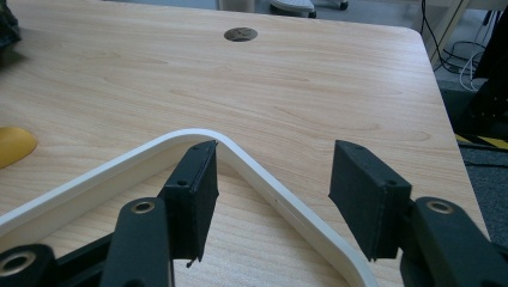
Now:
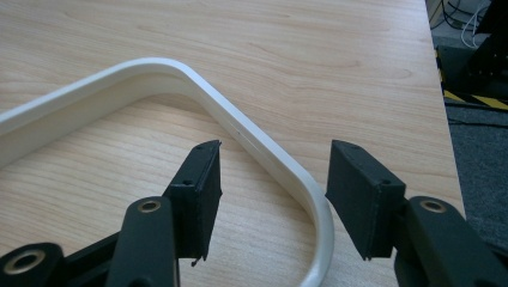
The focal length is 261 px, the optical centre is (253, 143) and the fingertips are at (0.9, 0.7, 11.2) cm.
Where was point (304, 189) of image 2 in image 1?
[342, 256]
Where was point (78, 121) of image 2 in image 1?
[122, 186]
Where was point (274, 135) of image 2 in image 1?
[308, 200]
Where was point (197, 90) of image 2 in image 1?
[228, 153]
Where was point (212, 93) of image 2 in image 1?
[242, 156]
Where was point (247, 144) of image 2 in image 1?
[282, 209]
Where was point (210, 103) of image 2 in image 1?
[242, 166]
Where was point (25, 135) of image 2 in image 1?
[77, 203]
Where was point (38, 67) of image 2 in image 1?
[82, 131]
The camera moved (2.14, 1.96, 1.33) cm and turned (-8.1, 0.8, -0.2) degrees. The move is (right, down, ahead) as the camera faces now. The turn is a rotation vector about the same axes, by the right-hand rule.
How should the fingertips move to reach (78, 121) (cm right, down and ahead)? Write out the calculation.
In image 1: (122, 186)
Lens distortion: small
Corrected for the turn = (122, 186) rotated by (8.1, -0.8, 0.2) degrees = (119, 148)
Parallax in x = 119 - 78 = 41 px
Pixels from centre = 119 - 253 = -134 px
Depth = (focal length × move right - pixels from centre × move ahead) / parallax = (261 × 2.14 - (-134) × 1.33) / 41 = (558.54 - (-178.22)) / 41 = 736.76 / 41 = 18.0 cm
Right of the camera = (x - centre x) × depth / focal length = (78 - 253) × 18.0 / 261 = -12.1 cm
Down from the camera = (y - centre y) × depth / focal length = (121 - 143) × 18.0 / 261 = -1.5 cm
Offset = (right, down, depth) - fingertips = (-12.1, -1.5, 18.0) - (0.9, 0.7, 11.2) = (-13.0, -2.2, 6.8) cm
Between the fingers? no
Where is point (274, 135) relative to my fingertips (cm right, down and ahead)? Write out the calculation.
In image 1: (308, 200)
Lens distortion: small
Corrected for the turn = (308, 200) rotated by (8.1, -0.8, 0.2) degrees = (303, 162)
Parallax in x = 303 - 274 = 29 px
Pixels from centre = 303 - 253 = 50 px
Depth = (focal length × move right - pixels from centre × move ahead) / parallax = (261 × 2.14 - 50 × 1.33) / 29 = (558.54 - 66.5) / 29 = 492.04 / 29 = 17.0 cm
Right of the camera = (x - centre x) × depth / focal length = (274 - 253) × 17.0 / 261 = 1.4 cm
Down from the camera = (y - centre y) × depth / focal length = (135 - 143) × 17.0 / 261 = -0.5 cm
Offset = (right, down, depth) - fingertips = (1.4, -0.5, 17.0) - (0.9, 0.7, 11.2) = (0.5, -1.2, 5.8) cm
Between the fingers? no
